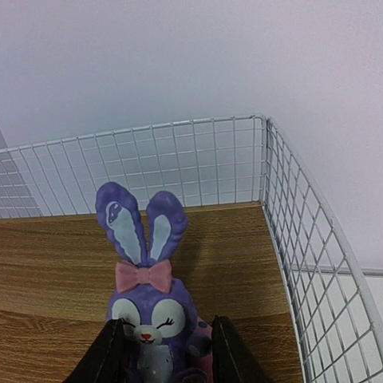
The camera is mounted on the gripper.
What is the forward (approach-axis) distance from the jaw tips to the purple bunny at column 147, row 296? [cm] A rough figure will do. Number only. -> 1
